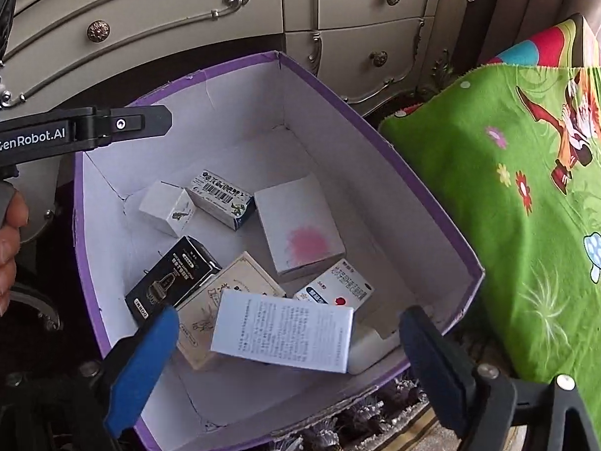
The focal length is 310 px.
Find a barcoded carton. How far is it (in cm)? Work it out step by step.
Location: (223, 198)
Edge pixels: (210, 214), (230, 184)
Size in the image = sqrt((230 - 210)**2 + (214 - 184)**2) = 36 px
Physical size ~ 3.8 cm
Distance = focal length * physical size / size in the image = 310 * 3.8 / 36 = 32.7 cm
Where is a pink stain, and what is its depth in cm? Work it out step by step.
Location: (310, 247)
Edge pixels: (288, 250), (325, 239)
Size in the image = sqrt((325 - 288)**2 + (250 - 239)**2) = 39 px
Physical size ~ 3.5 cm
Distance = focal length * physical size / size in the image = 310 * 3.5 / 39 = 27.8 cm
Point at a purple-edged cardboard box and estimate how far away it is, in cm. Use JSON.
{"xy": [384, 151], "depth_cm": 22.7}
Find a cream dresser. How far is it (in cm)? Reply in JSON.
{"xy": [196, 12], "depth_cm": 28.8}
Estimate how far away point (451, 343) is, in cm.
8.3
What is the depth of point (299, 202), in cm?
29.2
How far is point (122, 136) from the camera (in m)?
0.140
